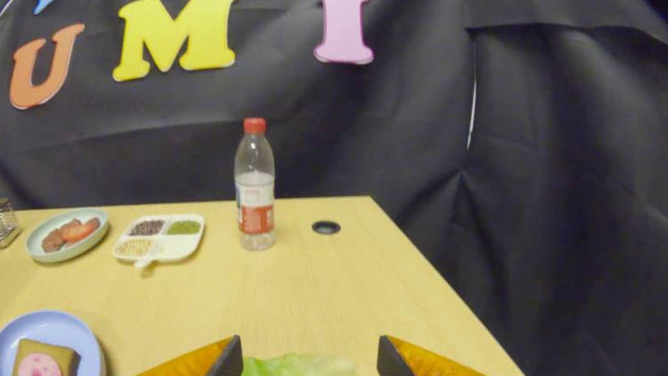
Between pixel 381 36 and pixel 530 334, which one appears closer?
pixel 530 334

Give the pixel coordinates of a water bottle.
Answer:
[255, 185]

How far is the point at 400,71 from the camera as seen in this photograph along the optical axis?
0.774 meters

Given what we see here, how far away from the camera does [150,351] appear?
8.31 inches

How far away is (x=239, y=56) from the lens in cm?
65.5

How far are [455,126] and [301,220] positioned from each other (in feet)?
1.905

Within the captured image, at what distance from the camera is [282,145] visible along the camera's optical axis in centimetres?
77.2

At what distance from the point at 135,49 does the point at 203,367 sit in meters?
0.862

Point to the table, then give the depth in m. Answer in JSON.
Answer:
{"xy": [314, 280], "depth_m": 0.398}

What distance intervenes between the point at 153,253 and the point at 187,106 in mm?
469

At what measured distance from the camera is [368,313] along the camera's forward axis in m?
0.335

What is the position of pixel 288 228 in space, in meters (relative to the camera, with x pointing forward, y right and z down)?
(0.552, -0.090, 0.091)

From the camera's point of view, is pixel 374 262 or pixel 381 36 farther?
pixel 381 36

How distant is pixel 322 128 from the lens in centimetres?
78.9

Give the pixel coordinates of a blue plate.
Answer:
(15, 342)

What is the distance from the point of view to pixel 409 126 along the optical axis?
82.7 cm

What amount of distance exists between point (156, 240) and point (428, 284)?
46.7 centimetres

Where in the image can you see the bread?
[44,372]

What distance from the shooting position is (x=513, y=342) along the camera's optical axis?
57.5 centimetres

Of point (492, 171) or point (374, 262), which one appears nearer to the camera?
point (374, 262)

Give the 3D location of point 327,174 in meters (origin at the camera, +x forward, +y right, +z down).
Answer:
(0.839, -0.019, -0.045)
